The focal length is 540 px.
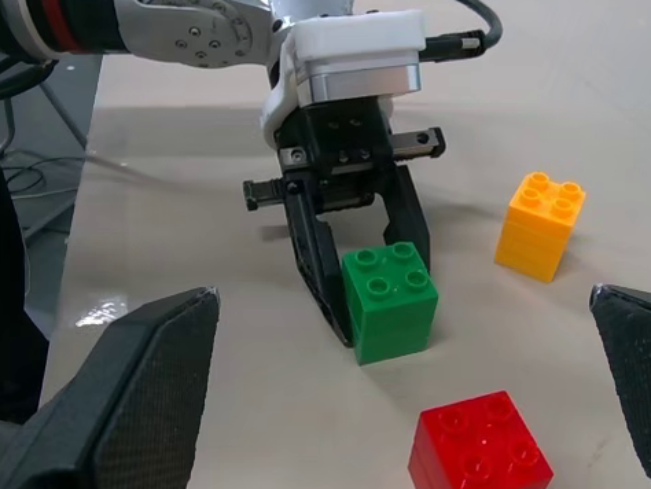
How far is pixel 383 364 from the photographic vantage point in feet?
0.722

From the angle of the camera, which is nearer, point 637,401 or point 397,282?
point 637,401

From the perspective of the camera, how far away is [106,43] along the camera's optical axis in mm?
267

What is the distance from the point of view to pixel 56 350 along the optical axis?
22.8 centimetres

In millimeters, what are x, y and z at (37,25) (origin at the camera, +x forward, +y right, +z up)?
(260, -133, 102)

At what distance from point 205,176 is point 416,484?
210 millimetres

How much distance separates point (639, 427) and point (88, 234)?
265mm

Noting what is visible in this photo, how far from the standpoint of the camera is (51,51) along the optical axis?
10.70 inches

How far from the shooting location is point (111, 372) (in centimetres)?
6.8

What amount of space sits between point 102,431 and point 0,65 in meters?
0.277

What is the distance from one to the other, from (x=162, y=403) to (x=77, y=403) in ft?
0.043

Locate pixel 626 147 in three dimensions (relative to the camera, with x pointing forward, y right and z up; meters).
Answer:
(0.351, 0.201, 0.064)

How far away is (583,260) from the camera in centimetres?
26.6

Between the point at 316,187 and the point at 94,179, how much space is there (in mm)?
150

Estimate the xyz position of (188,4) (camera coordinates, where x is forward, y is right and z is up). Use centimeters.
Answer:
(24.8, -6.1, 10.8)

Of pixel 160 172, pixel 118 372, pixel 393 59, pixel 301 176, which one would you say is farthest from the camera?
pixel 160 172

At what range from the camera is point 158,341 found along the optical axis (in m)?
0.075

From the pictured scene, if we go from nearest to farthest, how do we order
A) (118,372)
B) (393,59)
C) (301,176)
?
(118,372) < (393,59) < (301,176)

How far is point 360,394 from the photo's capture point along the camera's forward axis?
20.9 centimetres

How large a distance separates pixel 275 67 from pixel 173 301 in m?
0.202

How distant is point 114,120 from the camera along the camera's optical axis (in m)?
0.368
